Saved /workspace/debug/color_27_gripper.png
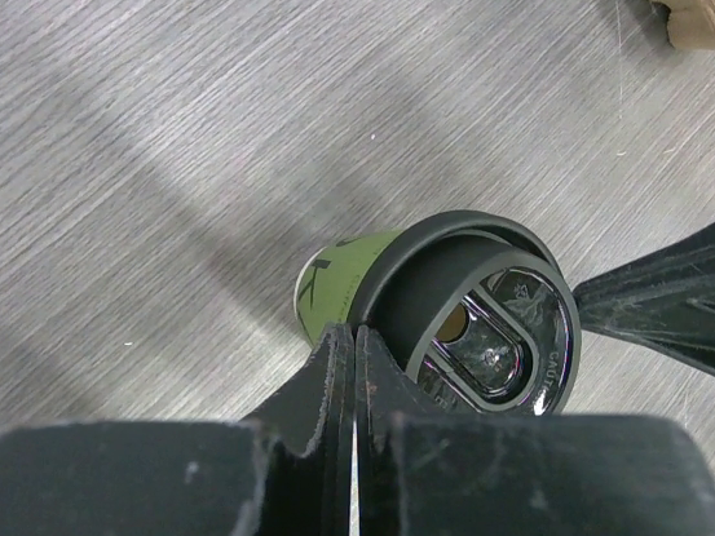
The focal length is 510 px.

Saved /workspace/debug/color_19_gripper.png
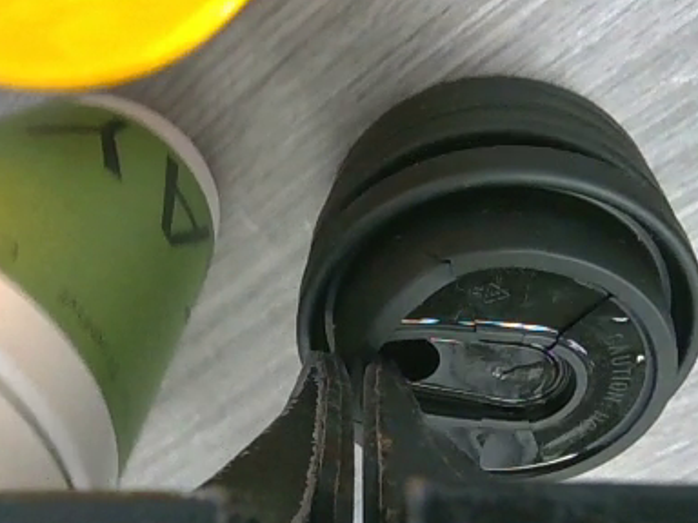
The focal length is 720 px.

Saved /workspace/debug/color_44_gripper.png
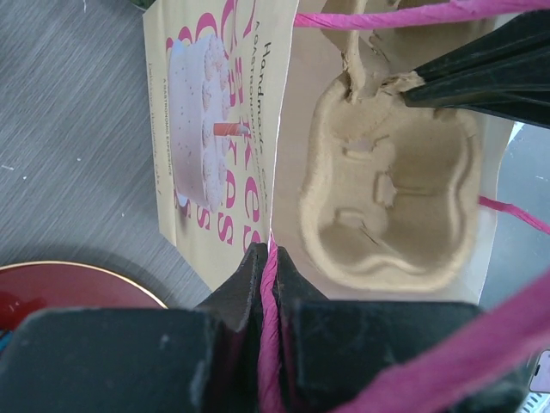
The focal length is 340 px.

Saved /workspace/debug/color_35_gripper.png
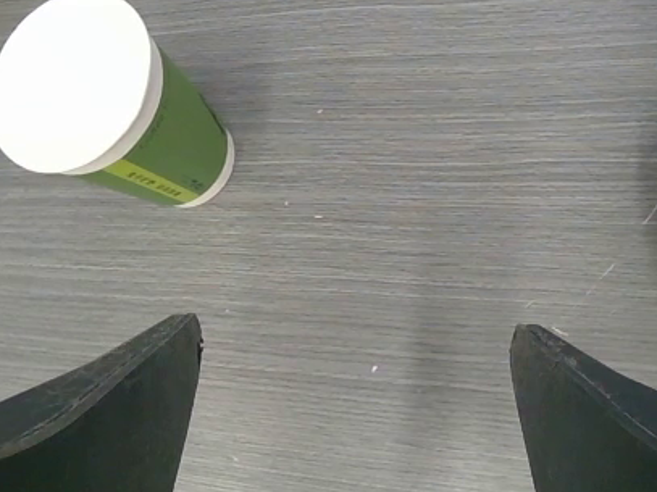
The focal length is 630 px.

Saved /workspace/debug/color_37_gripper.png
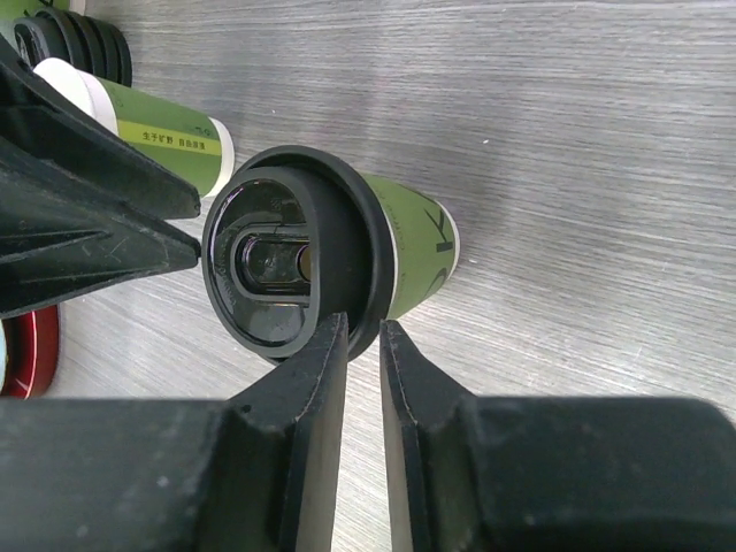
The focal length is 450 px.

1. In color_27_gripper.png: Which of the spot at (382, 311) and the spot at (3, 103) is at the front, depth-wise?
the spot at (382, 311)
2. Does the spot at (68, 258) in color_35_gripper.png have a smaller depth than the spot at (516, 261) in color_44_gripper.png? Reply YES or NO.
YES
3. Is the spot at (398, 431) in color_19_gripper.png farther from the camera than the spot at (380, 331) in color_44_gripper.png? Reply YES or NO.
YES
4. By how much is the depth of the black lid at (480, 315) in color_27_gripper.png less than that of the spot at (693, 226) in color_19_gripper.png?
1.5 inches
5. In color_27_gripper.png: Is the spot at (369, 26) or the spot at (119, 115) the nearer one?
the spot at (119, 115)
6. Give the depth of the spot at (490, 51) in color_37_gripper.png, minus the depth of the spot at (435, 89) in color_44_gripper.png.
3.2 inches
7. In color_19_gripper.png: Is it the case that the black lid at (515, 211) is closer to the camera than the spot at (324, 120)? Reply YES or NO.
YES
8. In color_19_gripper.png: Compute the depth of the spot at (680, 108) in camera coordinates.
6.8 inches
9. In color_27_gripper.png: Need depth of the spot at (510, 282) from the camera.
6.0 inches
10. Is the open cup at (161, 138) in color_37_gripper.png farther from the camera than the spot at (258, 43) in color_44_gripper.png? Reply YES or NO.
YES
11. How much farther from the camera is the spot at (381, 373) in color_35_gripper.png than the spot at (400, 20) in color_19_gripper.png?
6.1 inches
